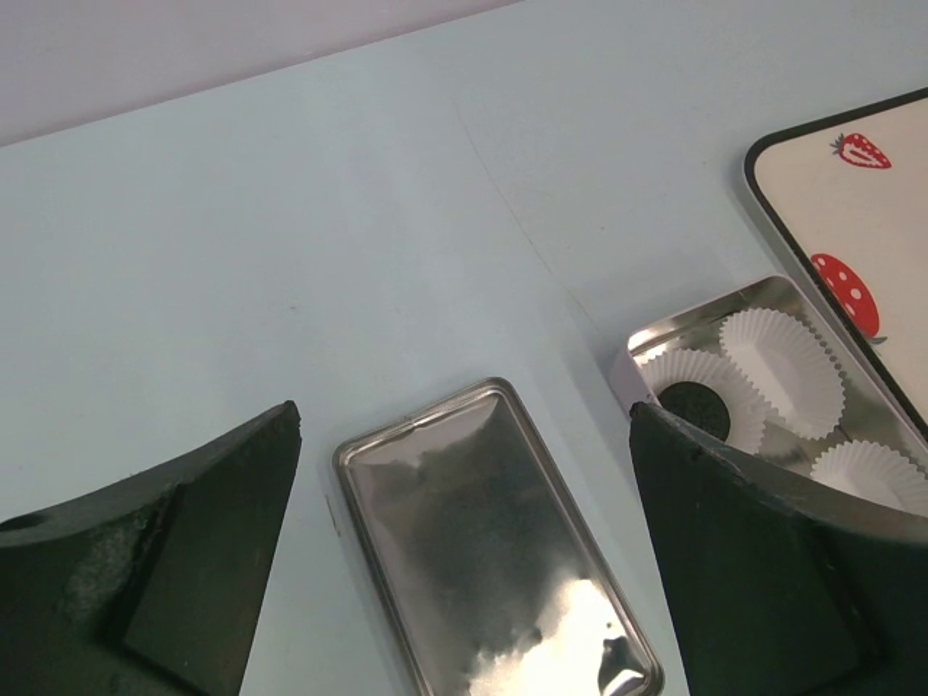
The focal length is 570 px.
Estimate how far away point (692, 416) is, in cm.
33.6
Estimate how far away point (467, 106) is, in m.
0.46
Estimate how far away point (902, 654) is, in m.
0.06
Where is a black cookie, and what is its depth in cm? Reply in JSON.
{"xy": [693, 402], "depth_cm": 33.9}
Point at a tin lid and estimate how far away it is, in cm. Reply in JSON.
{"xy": [838, 181], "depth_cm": 42.0}
